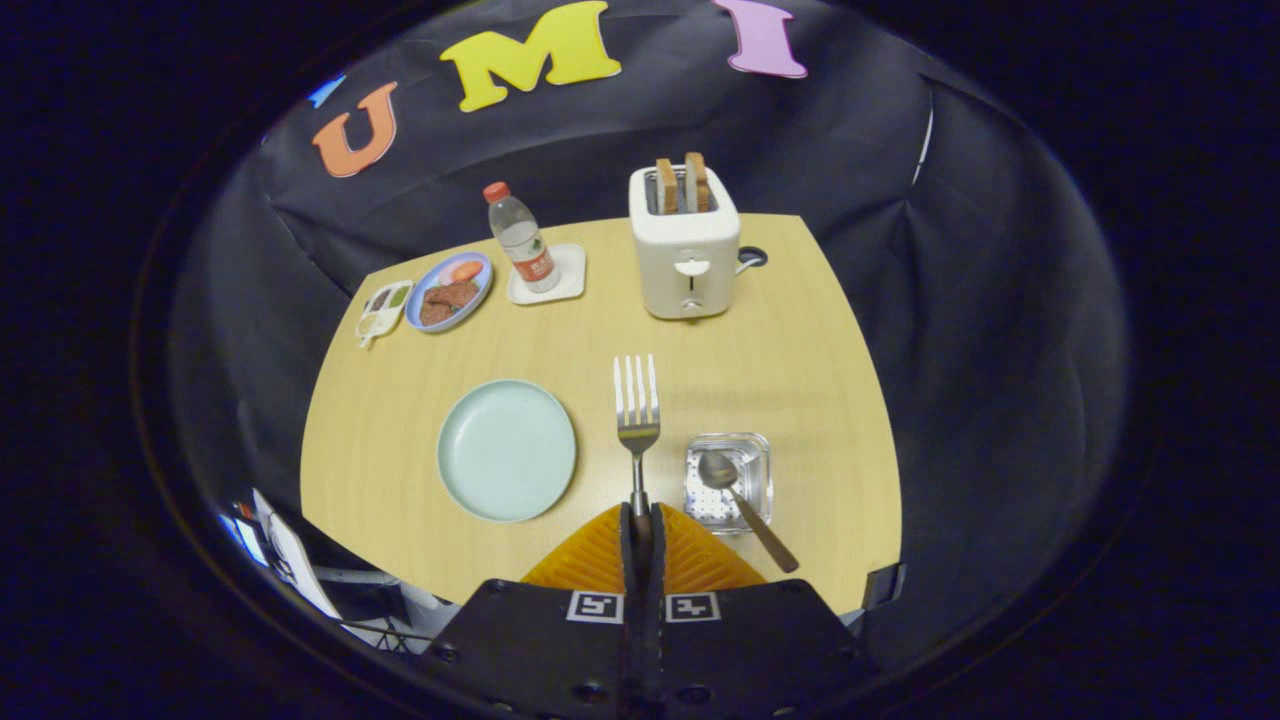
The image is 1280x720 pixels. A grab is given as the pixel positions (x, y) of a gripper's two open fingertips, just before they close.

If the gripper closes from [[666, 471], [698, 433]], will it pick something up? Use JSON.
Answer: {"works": false, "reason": "misses"}

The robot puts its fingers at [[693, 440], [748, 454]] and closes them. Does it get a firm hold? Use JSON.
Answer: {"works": false, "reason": "slips"}

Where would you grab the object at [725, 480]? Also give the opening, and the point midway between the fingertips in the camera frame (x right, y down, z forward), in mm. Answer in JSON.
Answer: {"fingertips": [[687, 472], [744, 474]], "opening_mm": 63, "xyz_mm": [73, 136, 331]}

